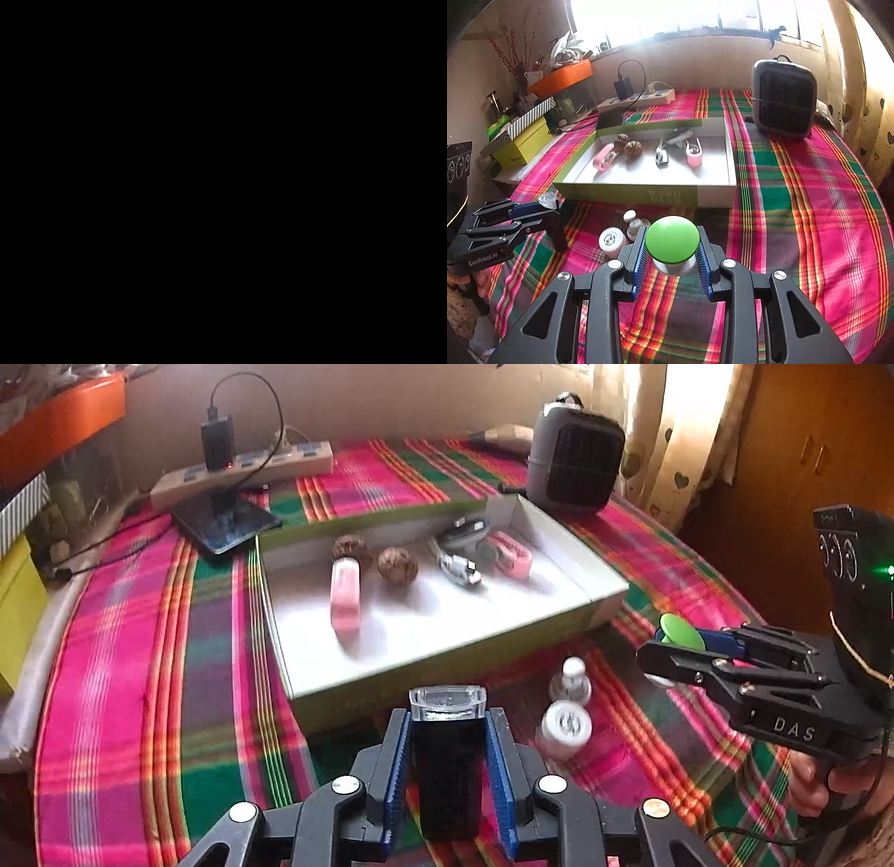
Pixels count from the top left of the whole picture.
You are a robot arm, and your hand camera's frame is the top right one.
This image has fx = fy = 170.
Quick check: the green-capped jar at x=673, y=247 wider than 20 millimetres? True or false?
true

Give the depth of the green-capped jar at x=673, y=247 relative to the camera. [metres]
0.097

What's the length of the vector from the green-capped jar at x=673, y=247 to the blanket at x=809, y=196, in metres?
0.185

